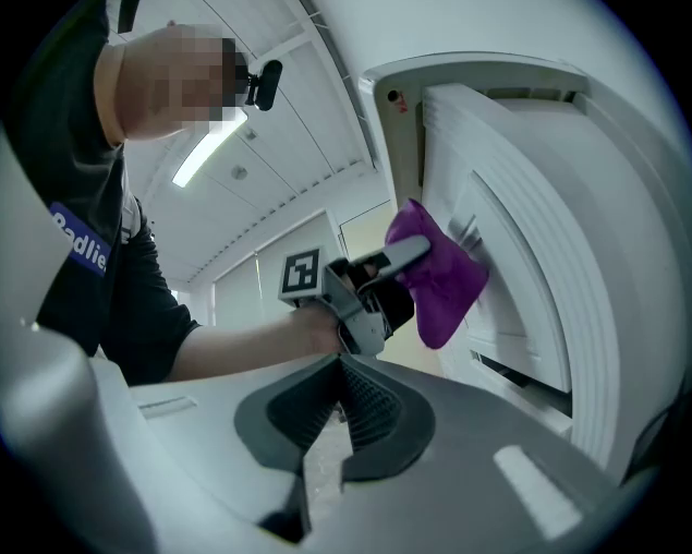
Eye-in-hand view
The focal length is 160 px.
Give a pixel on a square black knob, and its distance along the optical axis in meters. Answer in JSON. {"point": null, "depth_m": null}
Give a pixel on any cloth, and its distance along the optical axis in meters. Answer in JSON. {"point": [440, 275], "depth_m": 0.17}
